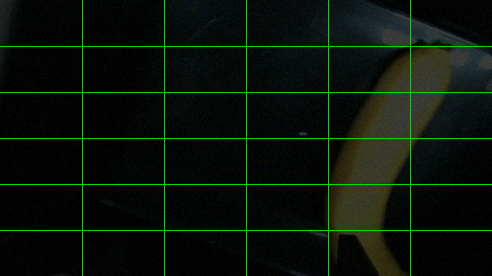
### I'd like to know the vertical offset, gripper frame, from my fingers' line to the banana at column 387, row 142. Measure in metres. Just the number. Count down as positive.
-0.042

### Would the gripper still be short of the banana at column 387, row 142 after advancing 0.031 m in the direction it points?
yes

